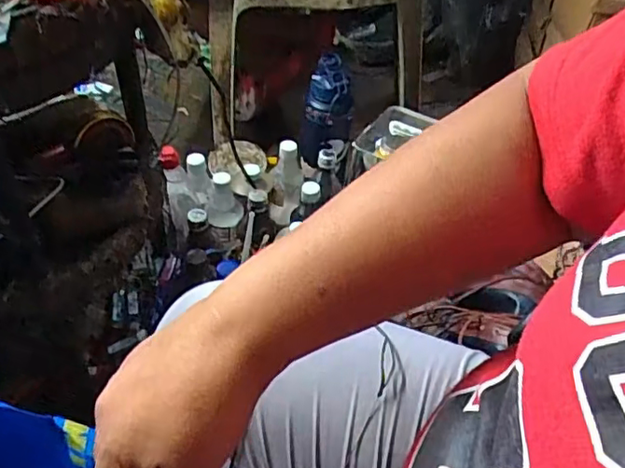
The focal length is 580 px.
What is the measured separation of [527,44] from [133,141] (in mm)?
864

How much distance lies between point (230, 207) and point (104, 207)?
31.6 cm

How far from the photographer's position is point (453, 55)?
1761mm

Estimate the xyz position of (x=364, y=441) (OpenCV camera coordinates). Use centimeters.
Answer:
(3.4, 13.5, 37.5)

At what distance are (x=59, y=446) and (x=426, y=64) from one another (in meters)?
1.487

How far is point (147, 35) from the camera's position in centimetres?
58.6

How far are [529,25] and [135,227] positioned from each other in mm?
921

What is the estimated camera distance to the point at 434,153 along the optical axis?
0.922 feet

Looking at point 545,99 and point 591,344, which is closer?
point 591,344

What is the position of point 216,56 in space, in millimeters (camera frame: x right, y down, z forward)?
(-179, -333, 1079)

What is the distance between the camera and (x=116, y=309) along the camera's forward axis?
832 mm

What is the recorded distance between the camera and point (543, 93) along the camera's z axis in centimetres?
27.3

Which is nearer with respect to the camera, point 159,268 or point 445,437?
point 445,437

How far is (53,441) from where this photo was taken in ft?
1.578

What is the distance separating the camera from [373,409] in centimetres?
37.0

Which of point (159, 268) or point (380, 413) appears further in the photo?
point (159, 268)

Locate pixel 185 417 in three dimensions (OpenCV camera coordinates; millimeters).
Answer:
(-57, 83, 259)

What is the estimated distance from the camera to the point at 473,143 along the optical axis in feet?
0.908

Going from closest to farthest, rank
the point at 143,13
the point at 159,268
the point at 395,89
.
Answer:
the point at 143,13, the point at 159,268, the point at 395,89

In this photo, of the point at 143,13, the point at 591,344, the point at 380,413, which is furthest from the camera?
the point at 143,13

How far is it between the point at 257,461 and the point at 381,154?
0.613 metres

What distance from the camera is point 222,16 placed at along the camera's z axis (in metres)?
1.055

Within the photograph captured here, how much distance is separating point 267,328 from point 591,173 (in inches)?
6.22
